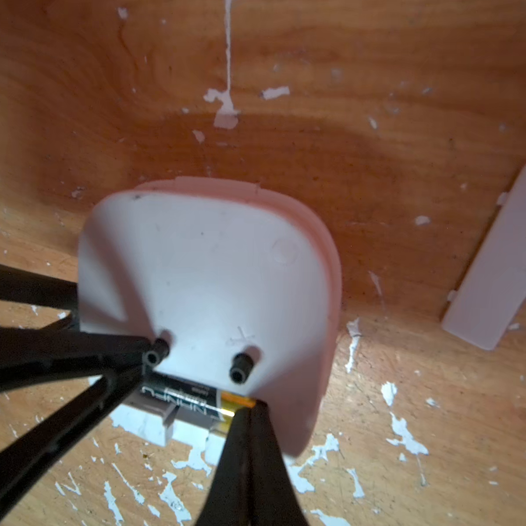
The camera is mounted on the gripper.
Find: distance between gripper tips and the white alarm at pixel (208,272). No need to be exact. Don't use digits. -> Five centimetres
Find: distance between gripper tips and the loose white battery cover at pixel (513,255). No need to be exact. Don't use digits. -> Ten centimetres
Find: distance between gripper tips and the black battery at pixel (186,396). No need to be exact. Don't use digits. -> Three centimetres
